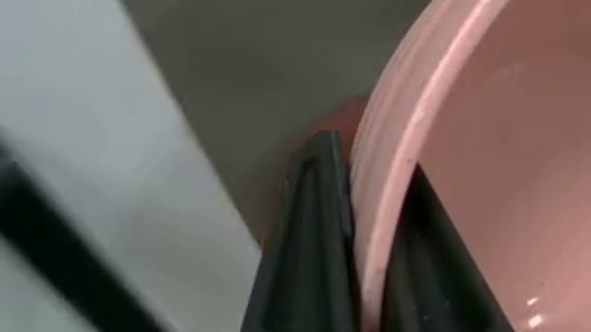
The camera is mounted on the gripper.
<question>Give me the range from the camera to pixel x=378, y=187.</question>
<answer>Roughly 91 millimeters from the viewpoint.</answer>
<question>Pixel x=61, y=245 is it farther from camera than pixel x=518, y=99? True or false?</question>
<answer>False.</answer>
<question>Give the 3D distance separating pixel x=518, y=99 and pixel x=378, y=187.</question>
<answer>I get 67 millimeters.</answer>
